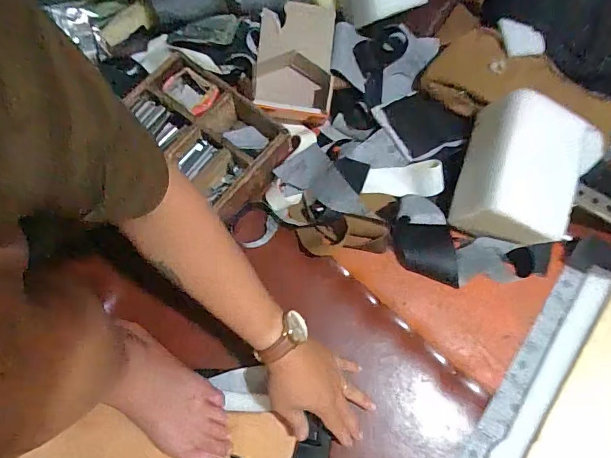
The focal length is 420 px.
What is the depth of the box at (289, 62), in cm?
68.4
